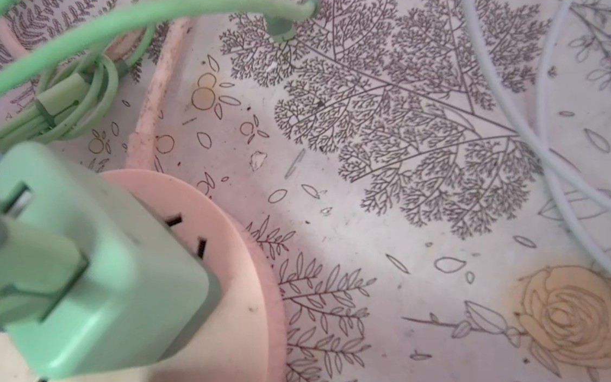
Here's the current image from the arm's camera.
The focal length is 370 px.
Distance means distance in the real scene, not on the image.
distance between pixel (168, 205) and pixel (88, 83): 8.6 cm
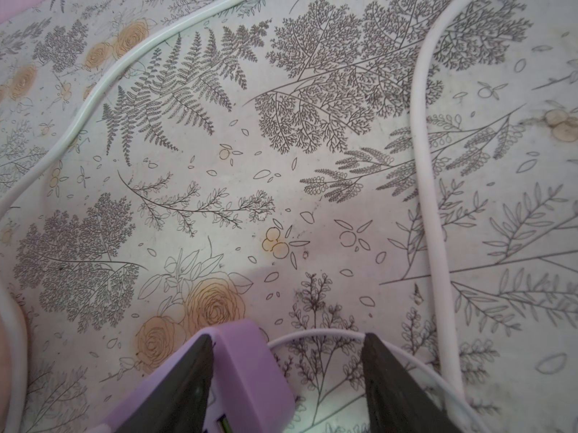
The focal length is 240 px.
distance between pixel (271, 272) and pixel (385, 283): 5.8 cm
